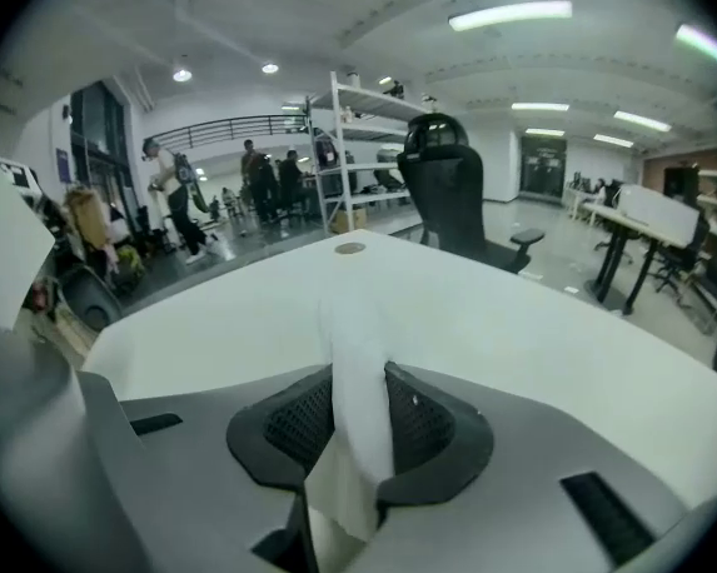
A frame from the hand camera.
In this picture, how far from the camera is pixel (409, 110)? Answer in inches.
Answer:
78.1
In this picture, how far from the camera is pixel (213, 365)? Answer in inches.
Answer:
5.0
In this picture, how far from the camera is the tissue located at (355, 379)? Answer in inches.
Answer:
4.5
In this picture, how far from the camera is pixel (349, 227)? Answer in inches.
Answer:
79.2
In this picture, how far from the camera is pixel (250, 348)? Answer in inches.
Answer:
5.4
